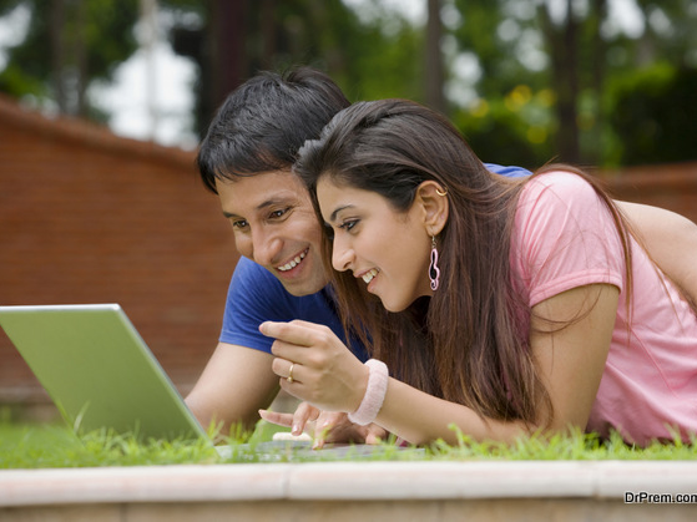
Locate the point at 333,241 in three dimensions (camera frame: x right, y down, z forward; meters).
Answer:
(-0.04, -0.05, 2.81)

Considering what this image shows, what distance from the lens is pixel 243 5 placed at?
11.1 meters

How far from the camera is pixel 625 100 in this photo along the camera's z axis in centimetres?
1315

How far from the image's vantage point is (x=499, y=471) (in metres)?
1.88

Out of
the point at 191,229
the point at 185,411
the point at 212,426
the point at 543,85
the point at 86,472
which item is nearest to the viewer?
the point at 86,472

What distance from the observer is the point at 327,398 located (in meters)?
2.34

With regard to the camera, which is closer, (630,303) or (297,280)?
(630,303)

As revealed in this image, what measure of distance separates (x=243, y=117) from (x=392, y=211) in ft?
2.99

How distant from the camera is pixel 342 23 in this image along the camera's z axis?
2136 centimetres

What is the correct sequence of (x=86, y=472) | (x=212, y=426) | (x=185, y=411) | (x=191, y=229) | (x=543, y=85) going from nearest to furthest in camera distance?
(x=86, y=472) < (x=185, y=411) < (x=212, y=426) < (x=191, y=229) < (x=543, y=85)

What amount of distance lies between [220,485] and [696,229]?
1606 millimetres

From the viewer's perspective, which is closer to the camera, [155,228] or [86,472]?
[86,472]

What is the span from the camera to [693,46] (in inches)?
1005

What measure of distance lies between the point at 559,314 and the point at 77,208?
7.03 meters

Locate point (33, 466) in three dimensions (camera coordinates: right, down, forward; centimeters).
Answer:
(-70, 46, 226)

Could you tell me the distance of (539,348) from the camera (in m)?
2.48

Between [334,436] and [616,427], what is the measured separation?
0.77m

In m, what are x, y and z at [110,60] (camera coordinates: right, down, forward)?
(-5.68, -4.79, 24.32)

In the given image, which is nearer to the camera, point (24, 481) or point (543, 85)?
point (24, 481)

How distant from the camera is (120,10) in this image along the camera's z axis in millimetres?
23637

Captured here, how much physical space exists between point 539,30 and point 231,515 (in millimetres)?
21842

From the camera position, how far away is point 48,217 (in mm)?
8873

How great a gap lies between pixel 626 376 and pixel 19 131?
7270 millimetres
